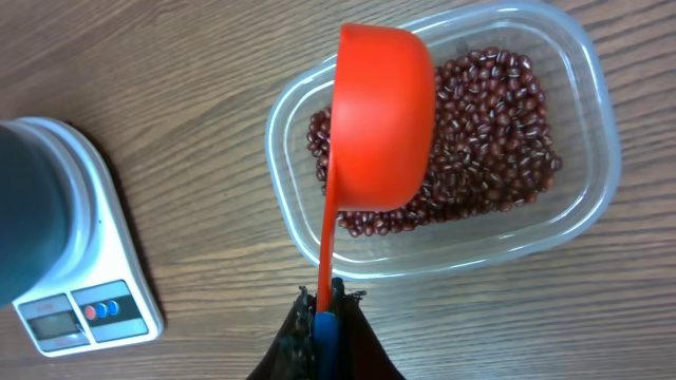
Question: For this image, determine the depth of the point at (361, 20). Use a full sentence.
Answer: The distance between the lens and the point at (361, 20) is 23.6 cm.

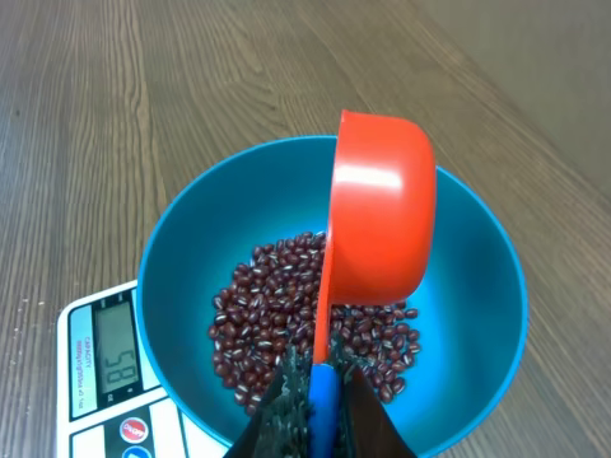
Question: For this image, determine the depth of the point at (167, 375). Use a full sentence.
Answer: The distance between the lens and the point at (167, 375) is 15.2 cm.

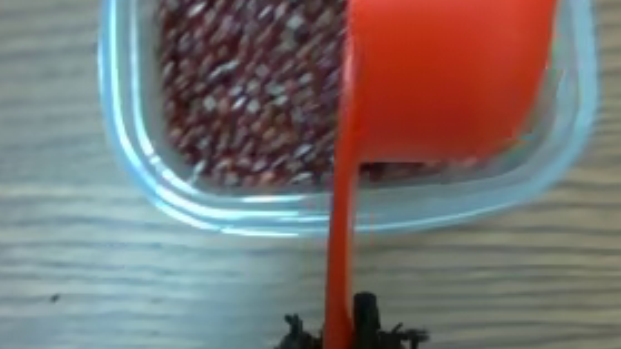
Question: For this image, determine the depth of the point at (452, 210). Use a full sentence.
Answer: The distance between the lens and the point at (452, 210) is 23.2 cm.

